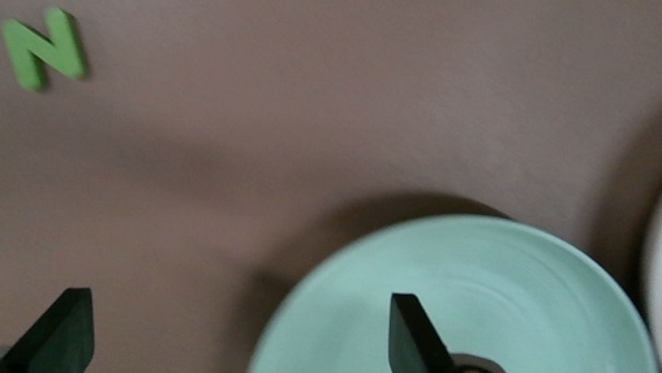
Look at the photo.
Query: tcp to the green letter located at (30, 48) along the approach axis, how far
Report lengths in cm. Digits only.
Result: 7.1
Query: how much further does the gripper need to advance to be level with the green plate located at (511, 296)
Report lengths in cm. Digits only.
Result: 8.4
Query: How far do the fingertips need to slide left or right to match up with the green letter located at (30, 48), in cm? Digits only. Count right as positive.
Result: -10.0
Query: Homework: given the wrist camera view, must the robot's hand move up or down to point directly at the green letter located at (30, 48)?
Result: up
Query: How far sideways must you move the gripper to be aligned with the green plate located at (511, 296), in cm? Digits only. Use signs: + is right.
Result: 12.9
